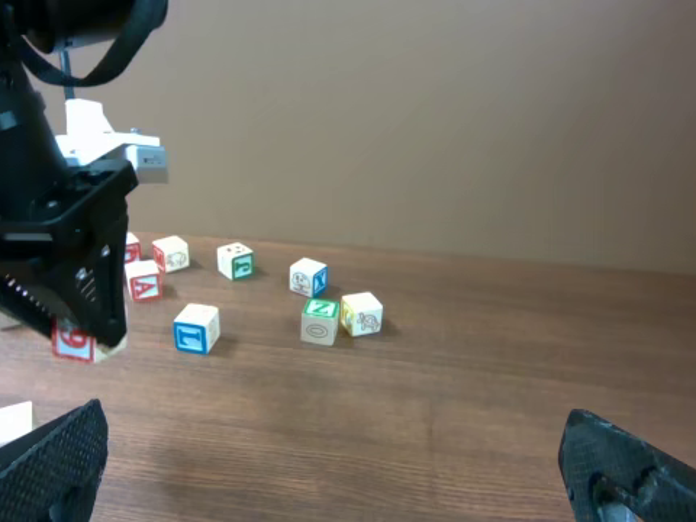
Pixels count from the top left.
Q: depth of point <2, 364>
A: Approximately 14.7 inches.
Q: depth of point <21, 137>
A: Approximately 7.6 inches.
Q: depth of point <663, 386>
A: Approximately 16.6 inches.
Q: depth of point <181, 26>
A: Approximately 20.9 inches.
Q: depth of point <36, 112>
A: Approximately 7.8 inches.
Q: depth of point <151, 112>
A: Approximately 22.6 inches.
